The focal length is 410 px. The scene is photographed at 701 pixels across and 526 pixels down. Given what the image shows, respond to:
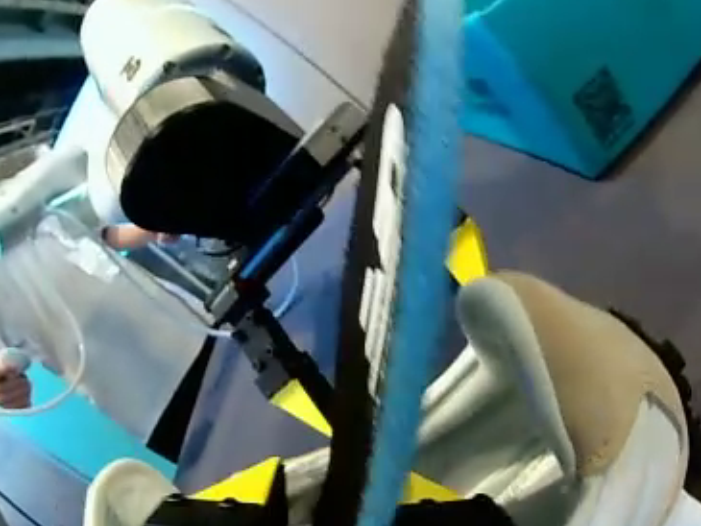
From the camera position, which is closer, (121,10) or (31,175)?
(121,10)

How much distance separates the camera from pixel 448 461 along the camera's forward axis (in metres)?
0.127

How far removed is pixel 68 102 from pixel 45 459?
6.133m

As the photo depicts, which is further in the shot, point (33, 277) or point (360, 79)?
point (360, 79)

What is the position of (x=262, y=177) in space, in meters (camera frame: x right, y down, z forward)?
(-0.041, -0.041, 0.185)

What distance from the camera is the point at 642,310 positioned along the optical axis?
16.5 cm

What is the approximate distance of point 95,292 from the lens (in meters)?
0.729

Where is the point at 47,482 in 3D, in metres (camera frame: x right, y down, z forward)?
(-1.727, 1.191, 1.555)

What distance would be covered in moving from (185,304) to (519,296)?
2.858ft

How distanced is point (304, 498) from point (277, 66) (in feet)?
6.177

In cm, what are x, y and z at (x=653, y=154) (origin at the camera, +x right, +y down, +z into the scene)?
(21.0, -8.3, 21.7)

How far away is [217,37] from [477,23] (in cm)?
15.8

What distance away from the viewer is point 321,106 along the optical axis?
1.798 m

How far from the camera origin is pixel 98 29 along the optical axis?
0.747 ft

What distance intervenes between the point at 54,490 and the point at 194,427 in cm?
197.3

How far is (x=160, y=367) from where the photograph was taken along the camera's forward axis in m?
0.778

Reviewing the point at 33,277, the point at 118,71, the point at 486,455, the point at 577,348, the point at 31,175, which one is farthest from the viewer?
the point at 33,277

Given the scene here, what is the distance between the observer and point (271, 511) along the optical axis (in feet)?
0.268

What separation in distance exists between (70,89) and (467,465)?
745.3cm

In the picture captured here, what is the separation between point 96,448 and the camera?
6.173ft

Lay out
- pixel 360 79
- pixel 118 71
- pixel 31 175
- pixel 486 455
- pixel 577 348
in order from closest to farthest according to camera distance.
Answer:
pixel 577 348 < pixel 486 455 < pixel 118 71 < pixel 31 175 < pixel 360 79

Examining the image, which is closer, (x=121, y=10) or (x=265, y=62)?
(x=121, y=10)

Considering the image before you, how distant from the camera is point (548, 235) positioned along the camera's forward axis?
0.263 meters
